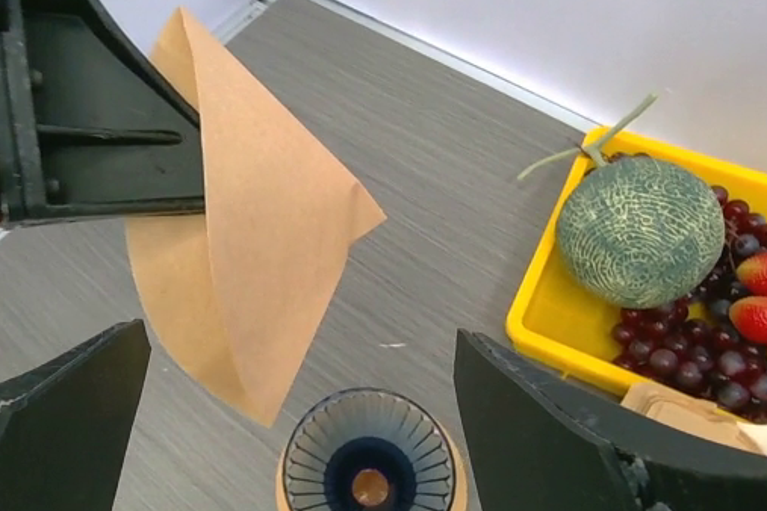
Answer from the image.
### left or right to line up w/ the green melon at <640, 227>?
right

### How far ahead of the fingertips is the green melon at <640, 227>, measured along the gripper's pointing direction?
about 222mm

